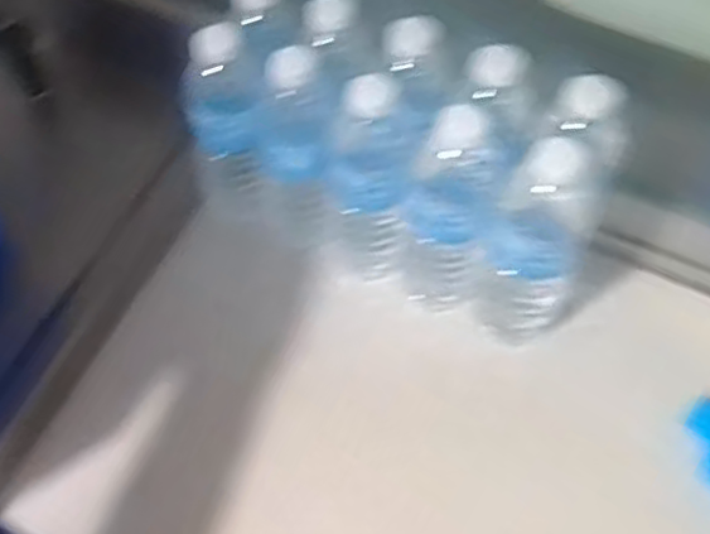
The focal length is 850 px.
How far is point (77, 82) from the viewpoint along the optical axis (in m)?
0.800

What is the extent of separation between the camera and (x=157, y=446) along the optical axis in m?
0.672

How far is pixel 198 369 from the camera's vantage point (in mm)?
698

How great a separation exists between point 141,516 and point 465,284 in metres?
0.313

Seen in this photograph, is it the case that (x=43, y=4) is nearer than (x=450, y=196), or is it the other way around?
(x=450, y=196)

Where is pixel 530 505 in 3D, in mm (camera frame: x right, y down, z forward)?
(121, 166, 660)

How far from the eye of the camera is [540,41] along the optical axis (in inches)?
25.04

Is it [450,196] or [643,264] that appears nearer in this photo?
[450,196]

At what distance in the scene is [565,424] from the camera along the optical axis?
68.7 centimetres

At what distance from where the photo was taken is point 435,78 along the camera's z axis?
634 millimetres

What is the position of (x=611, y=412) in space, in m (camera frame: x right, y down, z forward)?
(0.188, 0.104, 0.691)

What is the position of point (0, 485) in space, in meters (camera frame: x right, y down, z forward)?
(-0.265, 0.162, 0.629)

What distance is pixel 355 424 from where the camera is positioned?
0.676 m

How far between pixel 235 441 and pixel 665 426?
319mm

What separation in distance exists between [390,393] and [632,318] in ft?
0.668

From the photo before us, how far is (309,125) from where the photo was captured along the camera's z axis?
24.71 inches

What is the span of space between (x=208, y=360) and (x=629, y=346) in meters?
0.333

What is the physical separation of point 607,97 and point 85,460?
1.529 ft

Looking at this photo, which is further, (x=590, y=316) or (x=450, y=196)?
(x=590, y=316)

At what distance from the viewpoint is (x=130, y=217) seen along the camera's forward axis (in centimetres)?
71.7

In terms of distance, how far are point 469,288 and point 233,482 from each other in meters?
0.244
